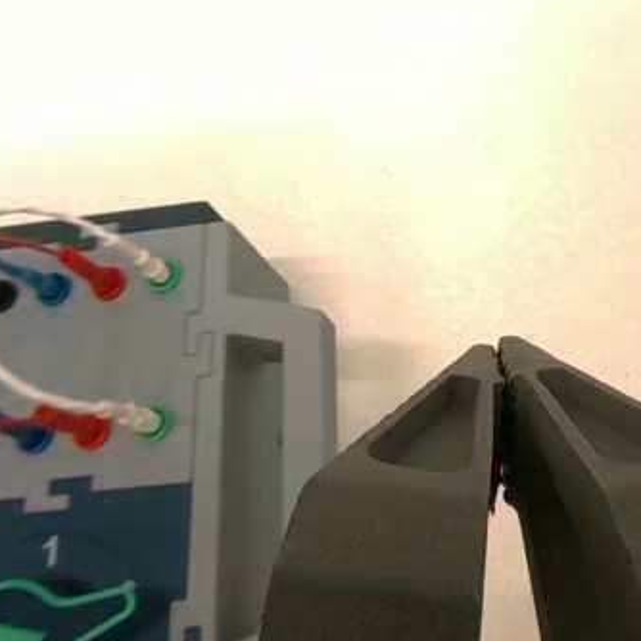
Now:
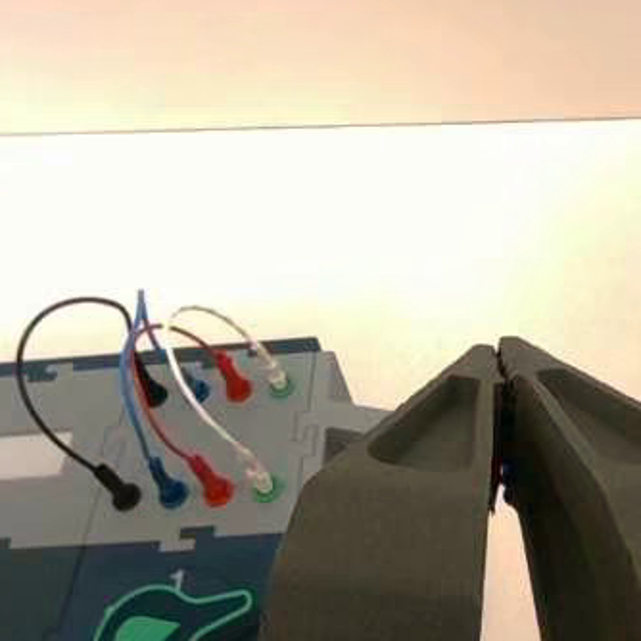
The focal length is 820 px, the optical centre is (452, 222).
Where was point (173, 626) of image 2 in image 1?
[37, 638]
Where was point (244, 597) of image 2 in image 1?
[125, 597]
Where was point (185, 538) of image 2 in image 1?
[55, 493]
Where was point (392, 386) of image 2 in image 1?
[326, 227]
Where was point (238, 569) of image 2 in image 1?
[126, 537]
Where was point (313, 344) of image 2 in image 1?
[204, 211]
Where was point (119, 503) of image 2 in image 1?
out of view
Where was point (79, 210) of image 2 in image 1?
out of view
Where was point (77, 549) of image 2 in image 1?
out of view
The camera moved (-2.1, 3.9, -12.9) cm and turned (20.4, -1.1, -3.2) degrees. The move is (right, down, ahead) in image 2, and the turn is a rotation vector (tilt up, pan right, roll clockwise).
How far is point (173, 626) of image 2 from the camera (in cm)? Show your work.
Match in image 1: (37, 638)
Lens distortion: too large to triangulate
Depth by eye ≈ 31.9 cm
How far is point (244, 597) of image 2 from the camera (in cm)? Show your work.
Match in image 1: (125, 597)
Lens distortion: small
Corrected for the turn = (125, 597) rotated by (-20.4, 1.1, 3.2) degrees = (20, 1008)
Parallax in y = 1008 - 597 = 411 px
Pixels from centre = 1008 - 222 = 786 px
Depth = (focal length · move down - pixels from centre · move ahead) / parallax = (820 · 3.9 - 786 · (-12.9)) / 411 = (3198 - (-10139.4)) / 411 = 13337.4 / 411 = 32.5 cm
